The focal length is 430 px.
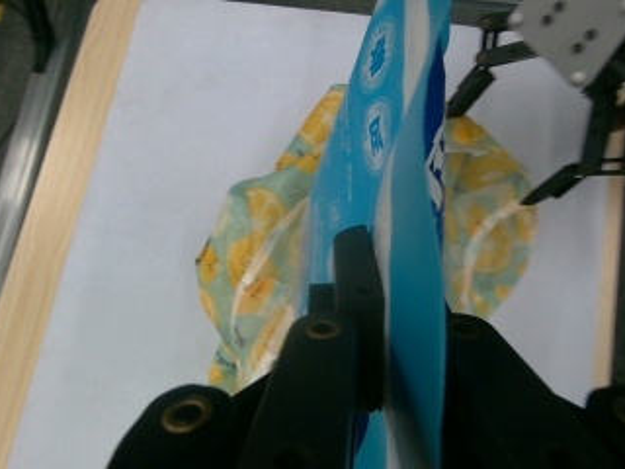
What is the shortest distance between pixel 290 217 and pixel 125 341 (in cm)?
22.8

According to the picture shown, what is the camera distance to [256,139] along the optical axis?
16.91 inches

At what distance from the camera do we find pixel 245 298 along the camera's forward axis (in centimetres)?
27.8

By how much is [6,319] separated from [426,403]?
0.49 m

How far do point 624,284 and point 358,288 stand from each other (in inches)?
19.46

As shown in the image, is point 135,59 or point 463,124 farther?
point 135,59

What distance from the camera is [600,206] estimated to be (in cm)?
38.2

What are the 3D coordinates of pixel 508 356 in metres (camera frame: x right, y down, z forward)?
(0.031, 0.019, 0.066)

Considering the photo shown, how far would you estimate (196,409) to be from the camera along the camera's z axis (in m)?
0.06

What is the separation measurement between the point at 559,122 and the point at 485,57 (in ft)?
0.55

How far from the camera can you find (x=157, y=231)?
0.42 meters

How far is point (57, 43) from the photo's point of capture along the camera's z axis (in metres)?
1.20

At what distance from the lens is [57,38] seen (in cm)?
120.8

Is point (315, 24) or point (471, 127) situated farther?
point (315, 24)

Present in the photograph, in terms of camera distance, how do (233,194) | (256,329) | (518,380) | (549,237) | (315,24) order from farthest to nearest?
(315,24)
(549,237)
(233,194)
(256,329)
(518,380)

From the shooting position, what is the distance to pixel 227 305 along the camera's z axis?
1.093 feet

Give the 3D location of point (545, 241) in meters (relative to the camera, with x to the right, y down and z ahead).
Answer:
(0.216, 0.006, 0.382)
